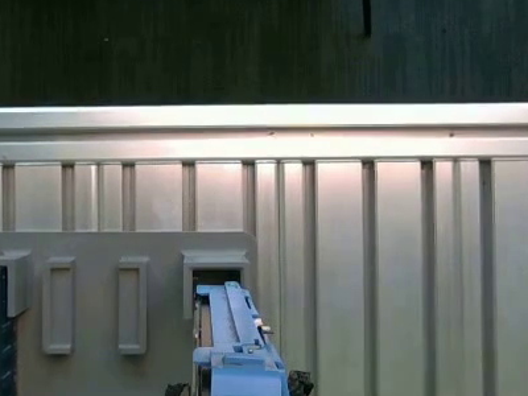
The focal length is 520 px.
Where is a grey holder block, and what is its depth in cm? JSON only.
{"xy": [131, 267], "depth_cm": 32.5}
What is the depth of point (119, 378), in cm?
33.1
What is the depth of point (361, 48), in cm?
118.1
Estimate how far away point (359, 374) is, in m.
0.344
